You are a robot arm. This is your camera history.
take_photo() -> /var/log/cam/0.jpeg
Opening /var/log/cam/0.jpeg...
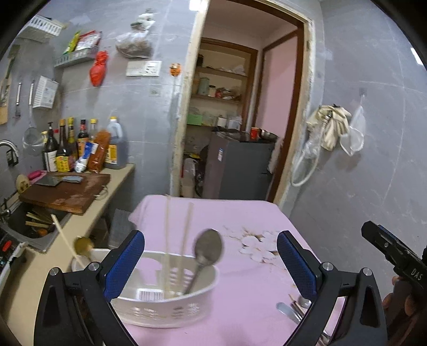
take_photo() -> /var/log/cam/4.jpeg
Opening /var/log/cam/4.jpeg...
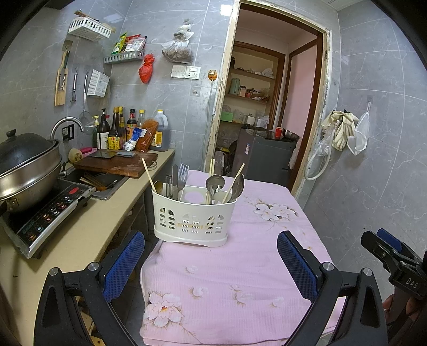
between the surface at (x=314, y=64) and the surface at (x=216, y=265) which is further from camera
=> the surface at (x=314, y=64)
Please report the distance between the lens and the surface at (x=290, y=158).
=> 57.0 in
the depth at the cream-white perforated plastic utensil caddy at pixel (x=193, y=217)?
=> 13.5 in
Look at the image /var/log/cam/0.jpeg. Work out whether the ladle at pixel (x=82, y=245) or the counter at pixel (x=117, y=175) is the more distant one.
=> the counter
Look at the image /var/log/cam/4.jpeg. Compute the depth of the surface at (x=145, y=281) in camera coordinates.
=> 10.3 in
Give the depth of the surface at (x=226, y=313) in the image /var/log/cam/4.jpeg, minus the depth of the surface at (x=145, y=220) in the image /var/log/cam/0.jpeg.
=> -8.3 in
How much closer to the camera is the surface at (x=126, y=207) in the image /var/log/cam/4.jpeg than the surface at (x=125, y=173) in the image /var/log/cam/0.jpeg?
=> 9.0 in
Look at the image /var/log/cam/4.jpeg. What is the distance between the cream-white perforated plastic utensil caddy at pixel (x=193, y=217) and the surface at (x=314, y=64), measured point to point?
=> 70.9 in
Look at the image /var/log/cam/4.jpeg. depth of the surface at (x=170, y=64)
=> 30.7 in
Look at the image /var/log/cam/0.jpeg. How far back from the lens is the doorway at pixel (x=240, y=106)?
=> 79.9 in
